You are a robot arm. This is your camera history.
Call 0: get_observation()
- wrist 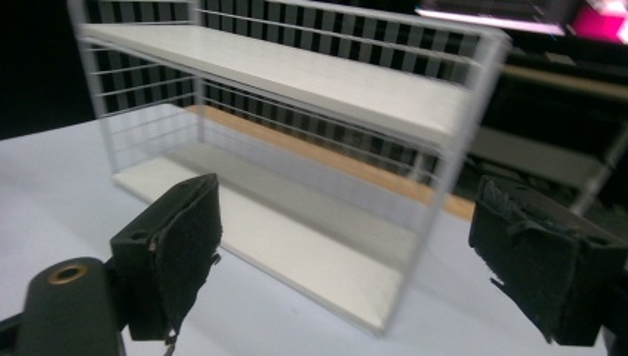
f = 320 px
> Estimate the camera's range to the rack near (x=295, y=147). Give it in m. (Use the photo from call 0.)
0.611 m
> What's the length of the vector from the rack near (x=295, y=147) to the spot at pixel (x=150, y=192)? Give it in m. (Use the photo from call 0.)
0.274 m
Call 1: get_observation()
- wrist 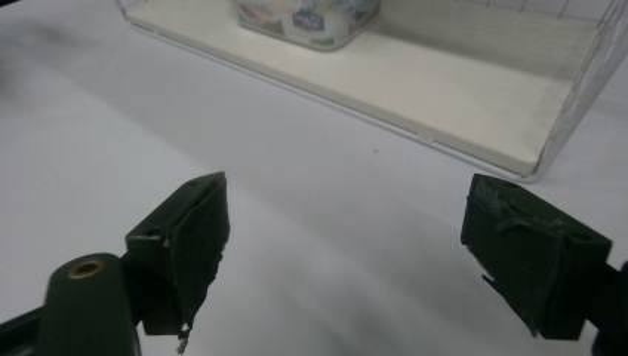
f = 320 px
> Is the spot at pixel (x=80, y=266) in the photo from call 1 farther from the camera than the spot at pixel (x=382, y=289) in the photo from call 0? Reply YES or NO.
NO
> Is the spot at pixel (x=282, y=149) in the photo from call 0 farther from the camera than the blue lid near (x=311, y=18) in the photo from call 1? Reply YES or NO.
YES
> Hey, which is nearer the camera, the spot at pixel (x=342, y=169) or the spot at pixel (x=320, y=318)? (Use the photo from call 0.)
The spot at pixel (x=320, y=318)
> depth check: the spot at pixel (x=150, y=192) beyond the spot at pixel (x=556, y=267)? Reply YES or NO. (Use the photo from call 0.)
YES
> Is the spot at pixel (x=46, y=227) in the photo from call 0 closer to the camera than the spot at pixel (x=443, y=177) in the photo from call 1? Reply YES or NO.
NO
